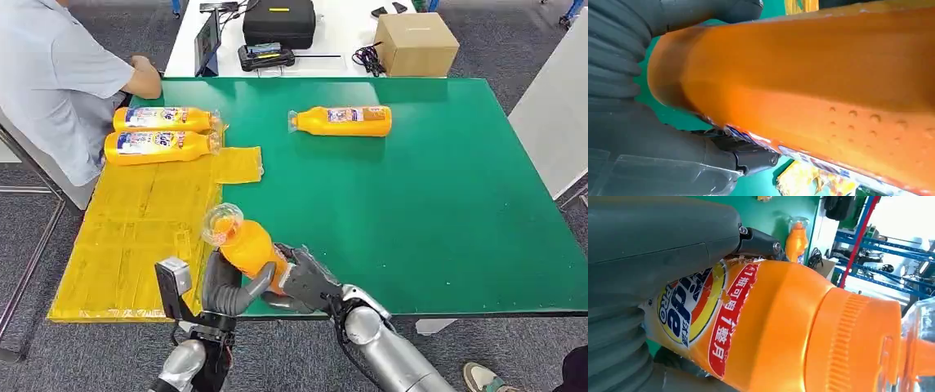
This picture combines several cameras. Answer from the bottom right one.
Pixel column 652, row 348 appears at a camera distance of 301 mm.
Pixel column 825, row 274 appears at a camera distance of 927 mm.
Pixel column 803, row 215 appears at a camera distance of 659 mm.
